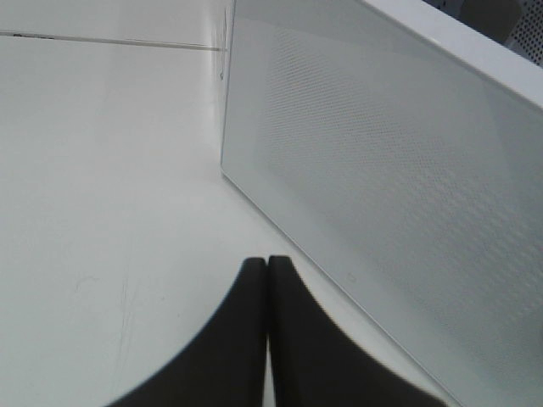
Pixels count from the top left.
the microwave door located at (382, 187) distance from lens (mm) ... 277
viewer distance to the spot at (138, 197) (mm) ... 421
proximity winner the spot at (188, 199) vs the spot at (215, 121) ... spot at (188, 199)
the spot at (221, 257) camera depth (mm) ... 390
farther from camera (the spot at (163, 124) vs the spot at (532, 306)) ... spot at (163, 124)
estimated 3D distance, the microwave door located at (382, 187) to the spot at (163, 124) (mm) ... 300
